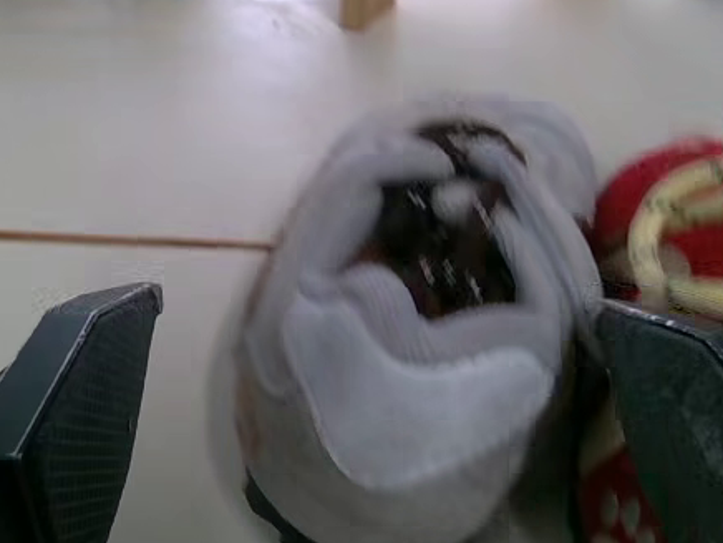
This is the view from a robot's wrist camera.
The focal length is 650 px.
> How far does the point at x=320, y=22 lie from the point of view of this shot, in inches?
14.1
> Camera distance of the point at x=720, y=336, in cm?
8.4
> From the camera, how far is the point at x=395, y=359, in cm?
10.4
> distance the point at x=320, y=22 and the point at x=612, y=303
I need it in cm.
29.8
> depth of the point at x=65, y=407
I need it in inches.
2.6
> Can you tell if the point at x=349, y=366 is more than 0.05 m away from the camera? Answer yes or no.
yes
